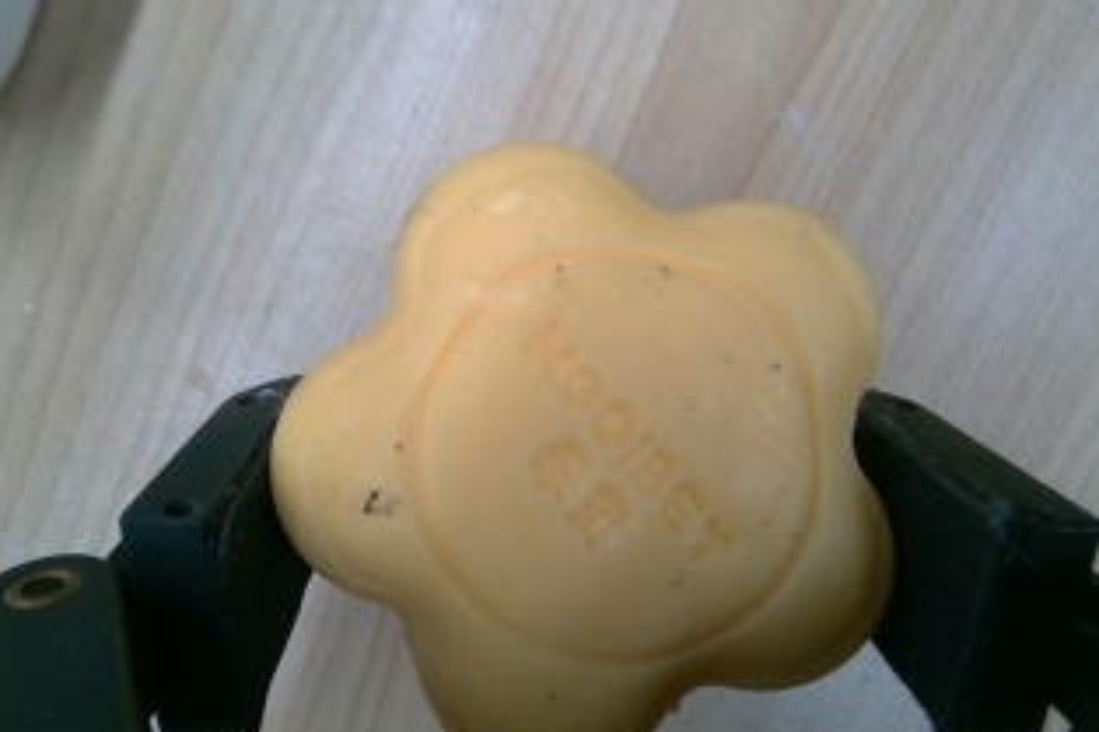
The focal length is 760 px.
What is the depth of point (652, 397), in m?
0.063
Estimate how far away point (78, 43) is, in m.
0.120
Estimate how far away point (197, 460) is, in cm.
7.6
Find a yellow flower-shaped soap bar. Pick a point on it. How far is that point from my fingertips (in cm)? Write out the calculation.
Where the fingertips would meet: pixel (551, 471), depth: about 11.4 cm
Yellow flower-shaped soap bar: pixel (565, 474), depth: about 6.3 cm
Ahead = object depth - fingertip depth = 6.3 - 11.4 = -5.1 cm
Right of the fingertips: about -0.3 cm
Down from the fingertips: about -0.3 cm
Distance = sqrt(ahead^2 + right^2 + down^2) = sqrt((-5.1)^2 + (-0.3)^2 + (-0.3)^2) = 5.1 cm
